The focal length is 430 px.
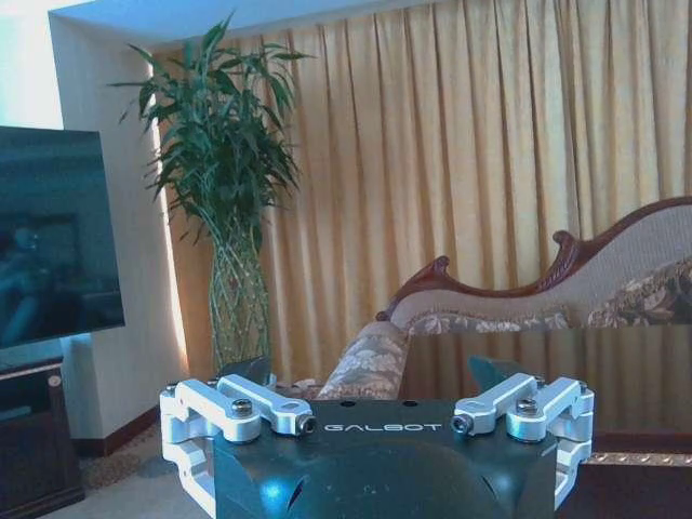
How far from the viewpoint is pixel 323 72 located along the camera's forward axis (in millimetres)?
2604

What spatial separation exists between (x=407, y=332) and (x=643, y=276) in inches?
38.86

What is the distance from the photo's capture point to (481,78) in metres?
2.44

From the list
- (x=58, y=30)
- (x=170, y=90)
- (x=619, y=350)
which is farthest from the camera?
(x=58, y=30)

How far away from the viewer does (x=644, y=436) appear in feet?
1.53

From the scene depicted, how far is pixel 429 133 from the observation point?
2.52 metres

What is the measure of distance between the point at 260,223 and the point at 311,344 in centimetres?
99.9

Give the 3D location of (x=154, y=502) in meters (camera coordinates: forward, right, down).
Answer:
(1.819, -0.836, 1.024)

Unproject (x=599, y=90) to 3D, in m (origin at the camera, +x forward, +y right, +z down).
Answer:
(2.344, 1.398, -0.971)

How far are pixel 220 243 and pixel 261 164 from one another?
42.3 centimetres

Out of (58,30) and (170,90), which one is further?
(58,30)

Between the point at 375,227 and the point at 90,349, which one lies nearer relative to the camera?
the point at 90,349

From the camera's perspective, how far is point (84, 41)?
2.26 m

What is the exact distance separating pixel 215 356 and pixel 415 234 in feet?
4.35

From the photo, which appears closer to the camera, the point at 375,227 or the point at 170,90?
the point at 170,90

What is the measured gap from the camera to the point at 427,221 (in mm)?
2576

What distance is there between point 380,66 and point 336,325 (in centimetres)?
161.6

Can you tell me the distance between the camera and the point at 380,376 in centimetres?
131.8

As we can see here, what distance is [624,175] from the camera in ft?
7.81

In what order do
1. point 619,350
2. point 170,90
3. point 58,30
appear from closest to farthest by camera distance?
point 619,350, point 170,90, point 58,30

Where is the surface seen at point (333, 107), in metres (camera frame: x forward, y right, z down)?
(2.610, -0.088, -0.967)

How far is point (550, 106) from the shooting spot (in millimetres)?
2349

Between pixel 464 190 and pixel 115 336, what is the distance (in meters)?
2.14
